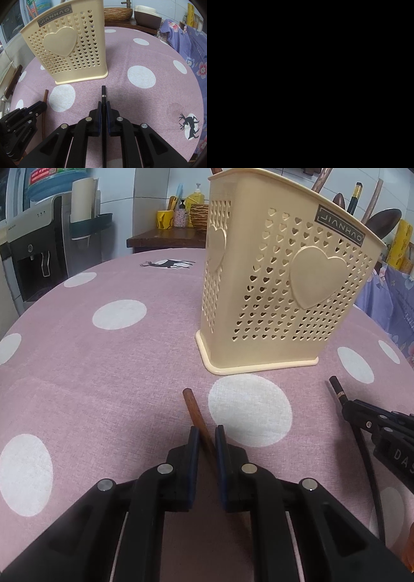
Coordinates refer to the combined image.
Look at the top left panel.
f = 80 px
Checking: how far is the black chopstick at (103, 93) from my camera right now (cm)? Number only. 14.0
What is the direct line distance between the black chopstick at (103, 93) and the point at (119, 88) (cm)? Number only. 3.3
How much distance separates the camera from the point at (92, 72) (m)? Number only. 0.157
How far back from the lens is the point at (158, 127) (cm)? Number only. 9.8
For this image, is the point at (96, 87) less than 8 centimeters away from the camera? No.
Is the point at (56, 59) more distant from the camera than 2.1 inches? Yes.
